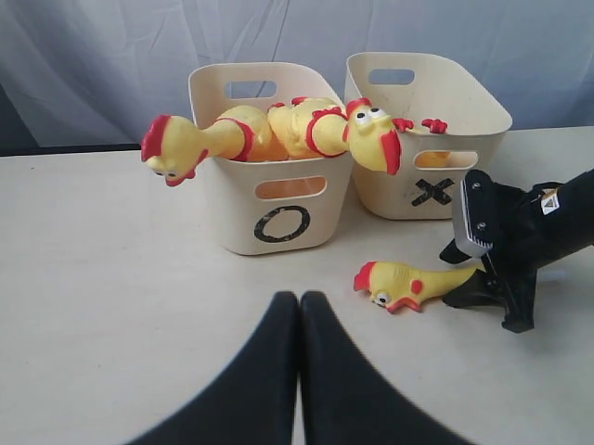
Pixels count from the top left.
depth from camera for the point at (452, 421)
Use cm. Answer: Somewhere near 41.3cm.
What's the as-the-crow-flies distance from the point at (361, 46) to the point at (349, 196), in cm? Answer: Roughly 30.6cm.
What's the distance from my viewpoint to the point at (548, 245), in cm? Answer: Roughly 37.4cm from the viewpoint.
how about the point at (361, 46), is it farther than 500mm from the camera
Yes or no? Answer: Yes.
